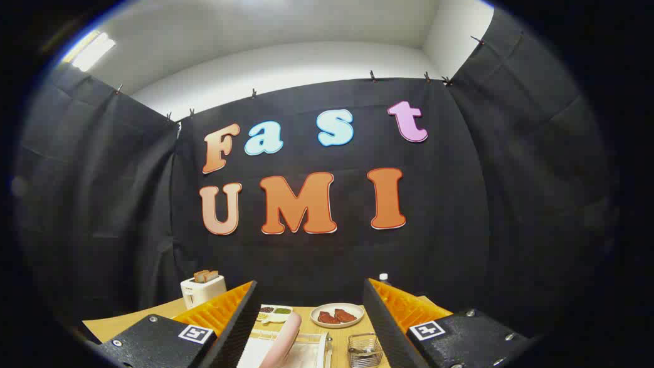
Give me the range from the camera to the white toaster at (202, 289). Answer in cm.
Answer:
52.8
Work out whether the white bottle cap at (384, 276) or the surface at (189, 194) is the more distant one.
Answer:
surface at (189, 194)
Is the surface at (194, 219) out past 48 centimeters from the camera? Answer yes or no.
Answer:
Yes.
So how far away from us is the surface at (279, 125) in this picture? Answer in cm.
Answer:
108.1
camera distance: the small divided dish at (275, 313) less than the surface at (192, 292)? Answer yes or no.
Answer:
No.
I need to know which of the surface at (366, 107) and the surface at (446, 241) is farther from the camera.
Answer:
surface at (366, 107)
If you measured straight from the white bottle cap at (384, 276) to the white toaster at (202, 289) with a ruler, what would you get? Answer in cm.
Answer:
65.0
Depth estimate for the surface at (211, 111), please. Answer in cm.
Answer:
121.9
